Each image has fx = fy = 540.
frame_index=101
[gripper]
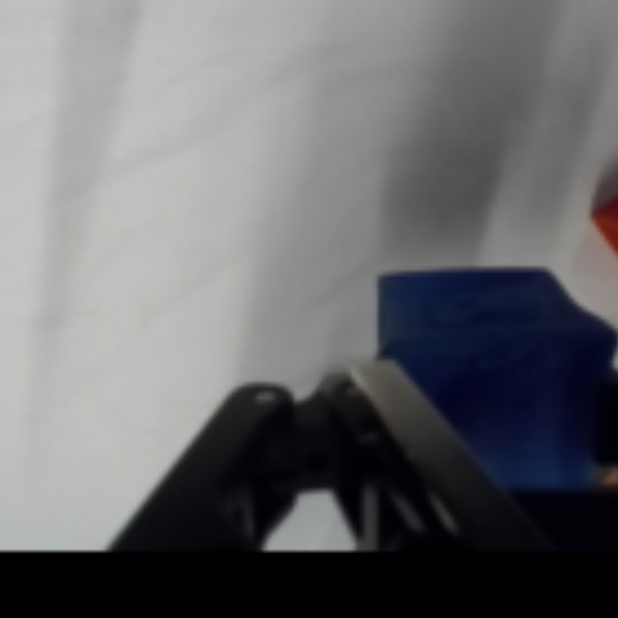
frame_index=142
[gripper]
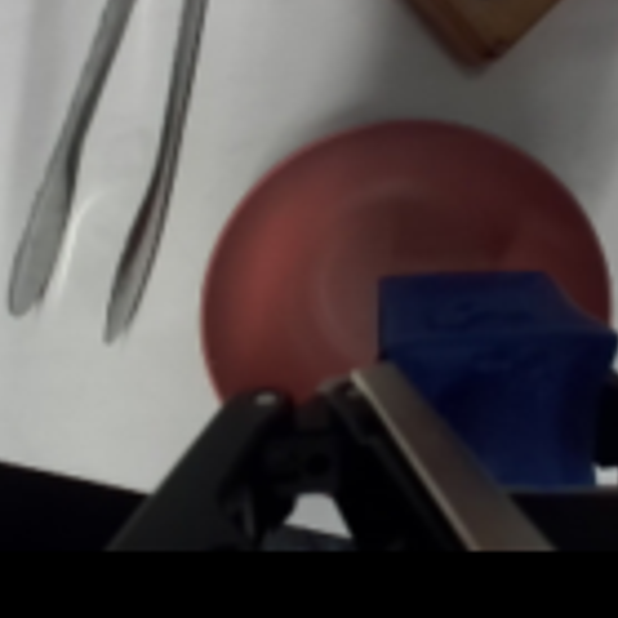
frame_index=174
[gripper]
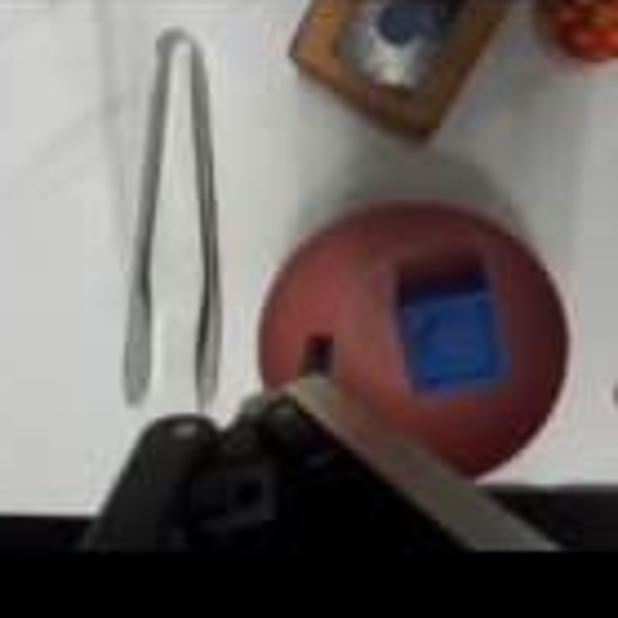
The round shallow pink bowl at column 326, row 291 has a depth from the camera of 340 mm.
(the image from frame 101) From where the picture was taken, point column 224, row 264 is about 298 mm away.
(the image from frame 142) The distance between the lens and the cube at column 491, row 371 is 122 mm.
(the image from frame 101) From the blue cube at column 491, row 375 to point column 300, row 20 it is 215 mm.
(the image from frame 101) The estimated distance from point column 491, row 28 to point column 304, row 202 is 127 mm.
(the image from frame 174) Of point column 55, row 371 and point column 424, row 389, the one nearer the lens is point column 424, row 389.
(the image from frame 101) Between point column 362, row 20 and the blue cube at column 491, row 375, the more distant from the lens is point column 362, row 20.
